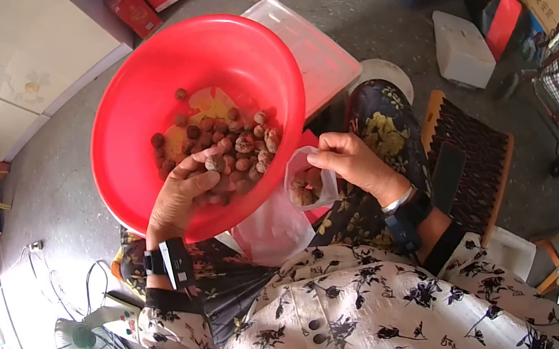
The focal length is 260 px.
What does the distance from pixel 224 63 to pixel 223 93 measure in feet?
0.260

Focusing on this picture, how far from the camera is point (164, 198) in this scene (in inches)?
14.01

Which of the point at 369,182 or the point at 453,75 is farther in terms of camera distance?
the point at 453,75

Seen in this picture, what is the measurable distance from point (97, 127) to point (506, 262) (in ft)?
3.984

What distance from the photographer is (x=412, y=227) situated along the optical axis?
0.339 metres

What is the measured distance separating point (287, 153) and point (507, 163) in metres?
0.585

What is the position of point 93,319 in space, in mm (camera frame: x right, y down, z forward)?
(-770, 618, 779)

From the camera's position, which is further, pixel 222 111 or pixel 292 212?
pixel 222 111

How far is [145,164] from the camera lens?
1.921ft

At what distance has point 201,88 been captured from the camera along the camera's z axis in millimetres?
645

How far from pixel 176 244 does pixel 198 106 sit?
0.430m

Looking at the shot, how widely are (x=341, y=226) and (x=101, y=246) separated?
117.1cm

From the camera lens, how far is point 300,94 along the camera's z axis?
1.406 ft

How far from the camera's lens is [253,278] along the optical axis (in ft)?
1.542

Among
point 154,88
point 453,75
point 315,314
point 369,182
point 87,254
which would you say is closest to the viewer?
point 315,314

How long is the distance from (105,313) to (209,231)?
96.9 centimetres

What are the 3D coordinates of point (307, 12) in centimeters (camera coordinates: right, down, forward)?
(12.9, -71.9, 101.1)

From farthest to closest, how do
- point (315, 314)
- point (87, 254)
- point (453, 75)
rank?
point (87, 254) → point (453, 75) → point (315, 314)

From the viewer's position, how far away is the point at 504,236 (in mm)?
493

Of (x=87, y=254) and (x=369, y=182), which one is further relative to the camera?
(x=87, y=254)

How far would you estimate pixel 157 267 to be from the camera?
0.330 meters

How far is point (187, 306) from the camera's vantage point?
0.330m

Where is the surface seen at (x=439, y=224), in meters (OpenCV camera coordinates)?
(0.236, 0.074, 0.333)
